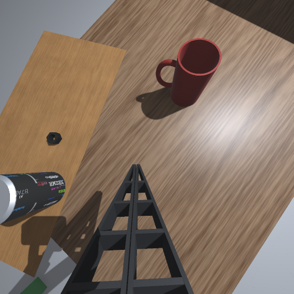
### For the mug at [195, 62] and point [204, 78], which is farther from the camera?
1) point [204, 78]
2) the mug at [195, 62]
2) the mug at [195, 62]

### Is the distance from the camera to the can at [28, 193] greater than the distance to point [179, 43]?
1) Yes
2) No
2) No

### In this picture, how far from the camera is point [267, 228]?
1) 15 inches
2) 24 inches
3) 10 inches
3) 10 inches

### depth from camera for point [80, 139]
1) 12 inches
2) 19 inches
1) 12 inches

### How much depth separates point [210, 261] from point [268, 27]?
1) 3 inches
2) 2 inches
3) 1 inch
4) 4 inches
1) 3 inches

